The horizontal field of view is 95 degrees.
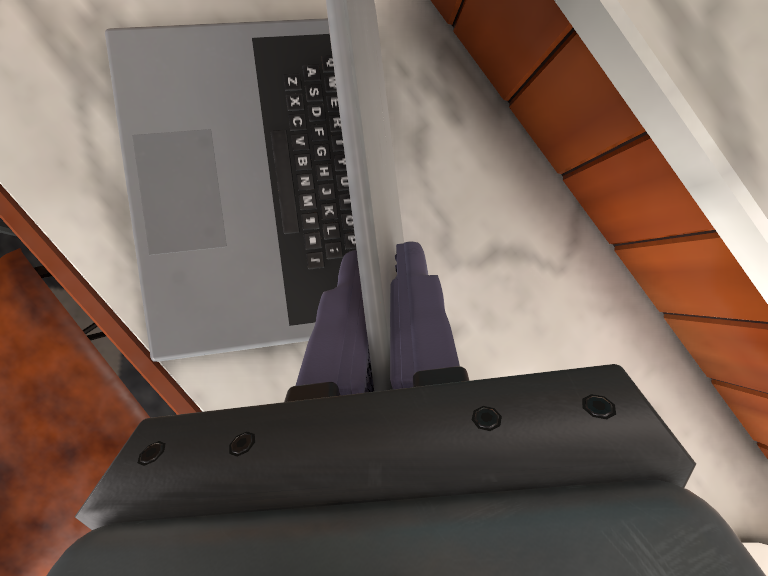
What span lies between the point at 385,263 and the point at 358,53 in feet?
0.21

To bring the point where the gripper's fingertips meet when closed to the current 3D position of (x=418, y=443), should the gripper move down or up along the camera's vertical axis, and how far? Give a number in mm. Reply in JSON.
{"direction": "down", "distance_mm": 31}

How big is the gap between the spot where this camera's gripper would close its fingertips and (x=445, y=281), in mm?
193

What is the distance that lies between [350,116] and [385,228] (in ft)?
0.15

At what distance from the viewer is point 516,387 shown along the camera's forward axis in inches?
2.47

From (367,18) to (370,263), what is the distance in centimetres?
14.8

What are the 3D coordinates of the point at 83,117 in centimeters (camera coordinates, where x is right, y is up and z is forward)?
(-25.8, 14.6, 30.2)

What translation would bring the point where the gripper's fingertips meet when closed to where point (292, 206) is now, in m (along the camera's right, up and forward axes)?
(-0.080, 0.065, 0.151)

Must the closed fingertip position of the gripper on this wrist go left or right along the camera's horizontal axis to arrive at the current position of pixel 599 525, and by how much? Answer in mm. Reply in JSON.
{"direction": "right", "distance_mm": 25}

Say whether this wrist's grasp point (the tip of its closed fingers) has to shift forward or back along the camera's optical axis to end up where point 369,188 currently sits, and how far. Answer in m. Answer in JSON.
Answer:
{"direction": "back", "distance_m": 0.058}

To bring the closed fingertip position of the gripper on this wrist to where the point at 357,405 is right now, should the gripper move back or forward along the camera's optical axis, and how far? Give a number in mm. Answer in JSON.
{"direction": "back", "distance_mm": 88}

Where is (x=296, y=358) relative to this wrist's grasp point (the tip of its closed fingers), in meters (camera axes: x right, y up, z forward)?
(-0.082, -0.071, 0.171)

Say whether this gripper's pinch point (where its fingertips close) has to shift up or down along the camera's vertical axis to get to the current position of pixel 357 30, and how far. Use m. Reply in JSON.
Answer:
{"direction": "up", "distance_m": 0.077}

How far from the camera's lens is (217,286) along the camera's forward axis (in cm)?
30.1

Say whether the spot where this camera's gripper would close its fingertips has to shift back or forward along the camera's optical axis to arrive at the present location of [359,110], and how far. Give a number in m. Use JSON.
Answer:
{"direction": "back", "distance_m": 0.059}

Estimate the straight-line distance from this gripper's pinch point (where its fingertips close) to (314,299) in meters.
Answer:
0.17

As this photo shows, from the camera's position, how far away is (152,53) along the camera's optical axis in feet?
0.96

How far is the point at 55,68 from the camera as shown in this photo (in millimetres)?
300

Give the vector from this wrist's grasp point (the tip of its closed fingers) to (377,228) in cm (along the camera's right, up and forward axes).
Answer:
(-0.3, 1.1, -5.2)

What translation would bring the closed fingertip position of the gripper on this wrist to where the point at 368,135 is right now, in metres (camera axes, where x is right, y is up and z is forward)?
(-0.006, 0.041, -0.045)
